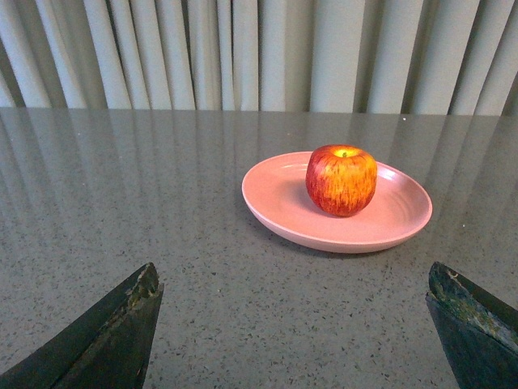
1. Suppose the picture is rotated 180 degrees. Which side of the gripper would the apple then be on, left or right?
left
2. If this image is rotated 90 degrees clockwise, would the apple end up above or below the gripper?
below
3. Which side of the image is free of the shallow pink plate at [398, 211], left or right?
left
